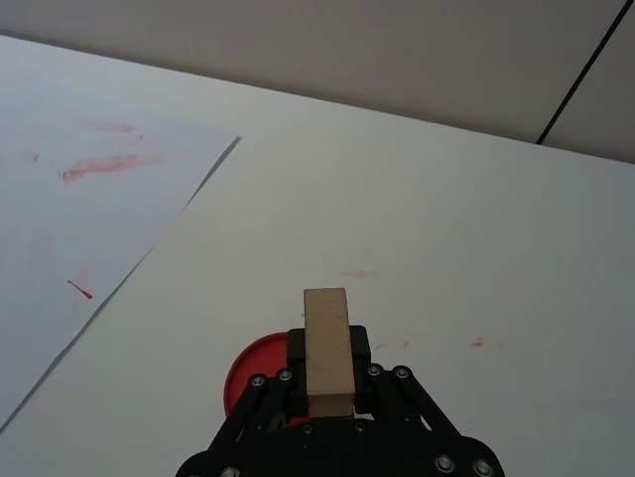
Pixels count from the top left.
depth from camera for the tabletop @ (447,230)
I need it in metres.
0.300 m
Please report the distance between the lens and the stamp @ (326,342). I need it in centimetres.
15.0 cm
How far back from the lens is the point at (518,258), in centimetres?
29.2 cm
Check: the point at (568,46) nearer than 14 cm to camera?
No
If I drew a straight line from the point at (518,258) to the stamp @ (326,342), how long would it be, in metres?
0.206 m
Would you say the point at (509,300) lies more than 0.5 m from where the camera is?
No
